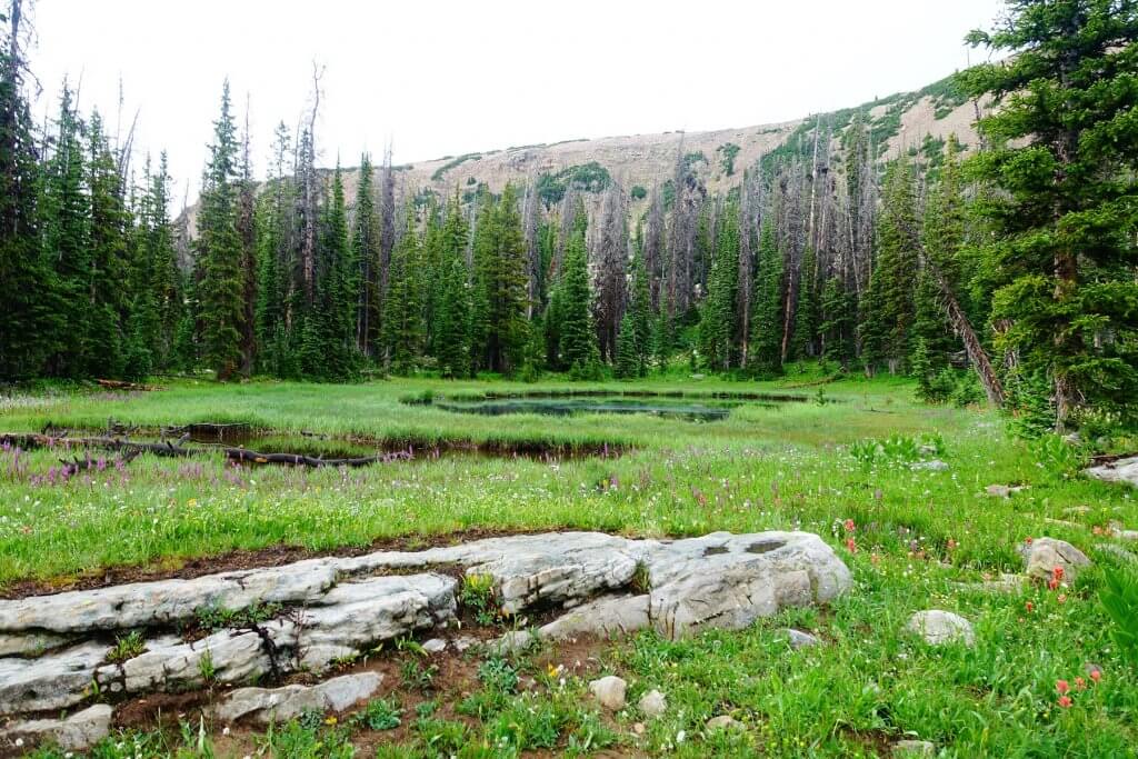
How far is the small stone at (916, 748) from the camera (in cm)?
331.1
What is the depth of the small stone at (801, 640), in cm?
465.2
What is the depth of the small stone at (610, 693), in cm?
412.9
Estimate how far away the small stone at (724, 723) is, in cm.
369.7
